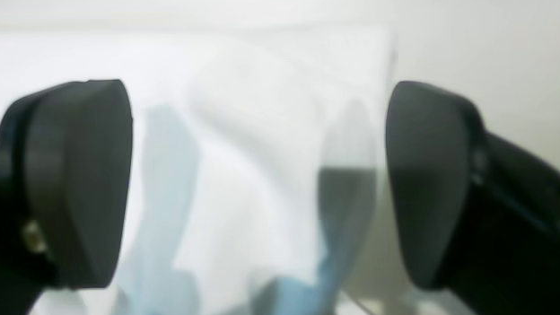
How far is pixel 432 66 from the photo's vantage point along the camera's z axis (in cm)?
15.4

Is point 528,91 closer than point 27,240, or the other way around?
point 27,240

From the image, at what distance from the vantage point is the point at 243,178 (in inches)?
5.79

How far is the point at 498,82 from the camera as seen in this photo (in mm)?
151

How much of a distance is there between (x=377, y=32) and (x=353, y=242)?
6.6 centimetres

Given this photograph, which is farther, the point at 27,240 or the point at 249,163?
the point at 249,163

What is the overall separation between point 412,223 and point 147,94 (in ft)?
0.307

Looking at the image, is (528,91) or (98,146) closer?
(98,146)

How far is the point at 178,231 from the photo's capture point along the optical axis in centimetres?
15.0

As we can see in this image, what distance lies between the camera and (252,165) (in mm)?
146

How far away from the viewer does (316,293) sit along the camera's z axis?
15.2cm

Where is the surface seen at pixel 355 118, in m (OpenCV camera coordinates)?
(0.023, -0.012, 0.148)

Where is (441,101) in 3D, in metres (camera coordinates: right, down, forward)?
(0.027, -0.009, 0.082)

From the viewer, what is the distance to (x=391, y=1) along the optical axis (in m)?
0.153

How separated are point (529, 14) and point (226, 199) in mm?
108

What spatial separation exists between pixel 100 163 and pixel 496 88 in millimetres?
120

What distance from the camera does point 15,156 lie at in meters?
0.073

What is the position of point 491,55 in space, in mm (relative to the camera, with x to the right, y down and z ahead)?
(65, -32, 151)

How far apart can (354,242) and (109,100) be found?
0.092 meters

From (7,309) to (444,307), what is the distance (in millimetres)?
130

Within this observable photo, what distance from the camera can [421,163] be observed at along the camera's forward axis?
8.9 cm
